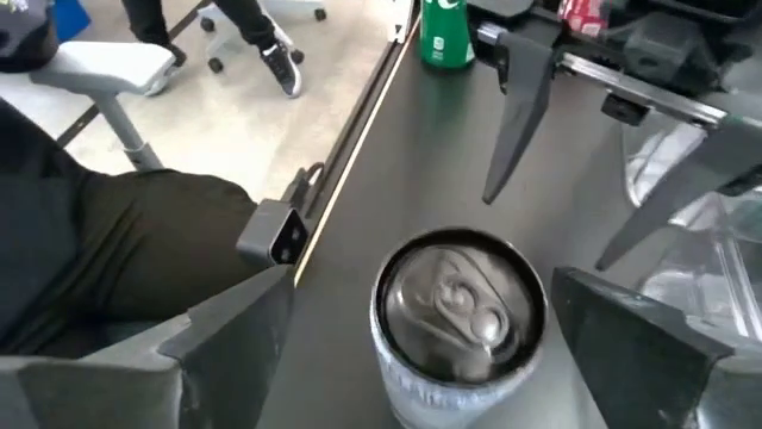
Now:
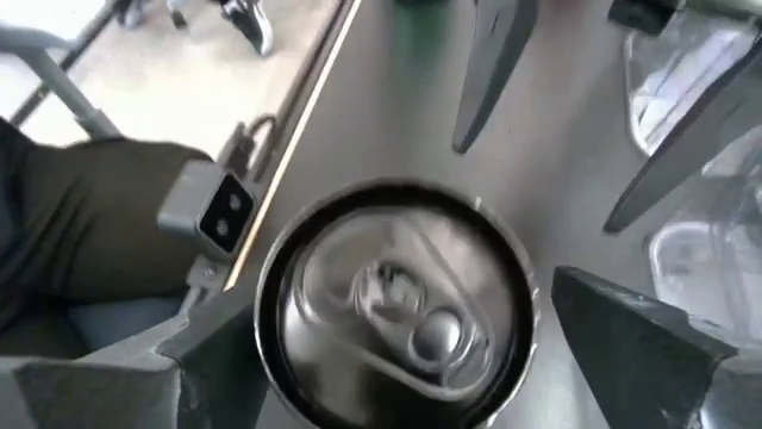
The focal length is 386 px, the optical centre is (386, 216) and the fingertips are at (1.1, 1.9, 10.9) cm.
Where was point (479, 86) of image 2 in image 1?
[505, 155]
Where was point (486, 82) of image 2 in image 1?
[510, 153]
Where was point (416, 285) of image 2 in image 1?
[471, 294]
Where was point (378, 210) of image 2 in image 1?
[445, 246]
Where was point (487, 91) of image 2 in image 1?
[511, 159]
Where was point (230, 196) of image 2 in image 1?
[293, 228]
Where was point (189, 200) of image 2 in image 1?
[264, 231]
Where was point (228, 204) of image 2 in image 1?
[291, 235]
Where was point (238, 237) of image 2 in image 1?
[295, 263]
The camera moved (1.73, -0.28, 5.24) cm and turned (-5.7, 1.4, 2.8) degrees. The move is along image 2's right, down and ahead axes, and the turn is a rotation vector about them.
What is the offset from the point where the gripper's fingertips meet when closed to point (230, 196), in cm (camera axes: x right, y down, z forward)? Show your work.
Same point in image 1: (293, 228)
Lens distortion: small
With the camera's turn undone = (293, 228) rotated by (5.7, -1.4, -2.8) degrees = (283, 194)
Shift in x = 283 - 230 = 53 px
Pixels from centre = 283 - 386 = -103 px
Depth = (focal length * move right - pixels from centre * move ahead) / shift = (386 * 1.73 - (-103) * 5.24) / 53 = (667.78 - (-539.72)) / 53 = 1207.5 / 53 = 22.8 cm
Right of the camera = (x - centre x) * depth / focal length = (230 - 386) * 22.8 / 386 = -9.2 cm
Down from the camera = (y - centre y) * depth / focal length = (196 - 216) * 22.8 / 386 = -1.2 cm
From the fingertips = (right, down, depth) - fingertips = (-9.2, -1.2, 22.8) - (1.1, 1.9, 10.9) = (-10.3, -3.1, 11.9) cm
Between the fingers? no
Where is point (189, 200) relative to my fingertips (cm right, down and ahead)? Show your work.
Same point in image 1: (264, 231)
Lens distortion: small
With the camera's turn undone = (264, 231) rotated by (5.7, -1.4, -2.8) degrees = (253, 199)
Shift in x = 253 - 189 = 64 px
Pixels from centre = 253 - 386 = -133 px
Depth = (focal length * move right - pixels from centre * move ahead) / shift = (386 * 1.73 - (-133) * 5.24) / 64 = (667.78 - (-696.92)) / 64 = 1364.7 / 64 = 21.3 cm
Right of the camera = (x - centre x) * depth / focal length = (189 - 386) * 21.3 / 386 = -10.9 cm
Down from the camera = (y - centre y) * depth / focal length = (200 - 216) * 21.3 / 386 = -0.9 cm
From the fingertips = (right, down, depth) - fingertips = (-10.9, -0.9, 21.3) - (1.1, 1.9, 10.9) = (-12.0, -2.8, 10.4) cm
Between the fingers? no
